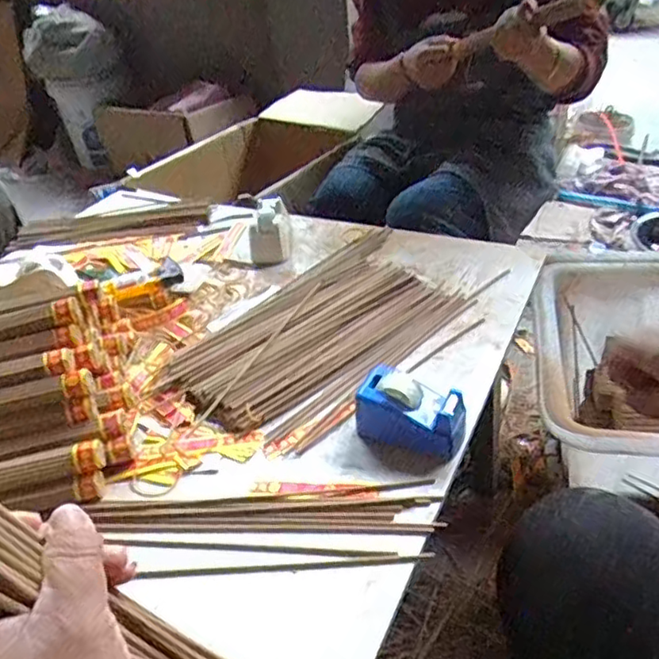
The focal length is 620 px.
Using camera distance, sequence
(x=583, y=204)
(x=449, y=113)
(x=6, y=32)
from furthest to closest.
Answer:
(x=6, y=32) > (x=583, y=204) > (x=449, y=113)

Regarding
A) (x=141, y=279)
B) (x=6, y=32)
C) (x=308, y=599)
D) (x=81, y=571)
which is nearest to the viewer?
(x=81, y=571)

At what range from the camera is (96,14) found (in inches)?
84.07

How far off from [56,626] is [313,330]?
0.525 metres

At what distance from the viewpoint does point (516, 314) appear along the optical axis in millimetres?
743

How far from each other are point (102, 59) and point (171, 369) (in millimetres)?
1906

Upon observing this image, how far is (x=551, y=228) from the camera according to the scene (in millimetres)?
1645

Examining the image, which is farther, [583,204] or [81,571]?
[583,204]

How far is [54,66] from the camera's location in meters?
2.252

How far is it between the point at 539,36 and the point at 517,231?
0.329 metres

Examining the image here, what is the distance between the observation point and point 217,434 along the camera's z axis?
0.619 m

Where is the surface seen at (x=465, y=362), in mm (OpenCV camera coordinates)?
(151, 37, 686)

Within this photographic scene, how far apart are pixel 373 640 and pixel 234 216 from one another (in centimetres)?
72.5

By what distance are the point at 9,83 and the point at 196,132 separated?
959 mm

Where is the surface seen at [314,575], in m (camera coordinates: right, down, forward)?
(-0.012, 0.194, 0.494)

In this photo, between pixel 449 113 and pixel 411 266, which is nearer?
pixel 411 266

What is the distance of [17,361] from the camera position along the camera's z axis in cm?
60.1

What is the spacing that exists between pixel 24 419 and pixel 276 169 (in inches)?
38.85

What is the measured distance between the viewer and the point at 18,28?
239.4 cm

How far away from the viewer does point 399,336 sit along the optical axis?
2.392 feet

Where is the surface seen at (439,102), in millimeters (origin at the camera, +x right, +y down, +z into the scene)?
(203, -417, 1132)

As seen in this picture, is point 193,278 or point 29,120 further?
point 29,120

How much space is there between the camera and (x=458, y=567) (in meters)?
0.933
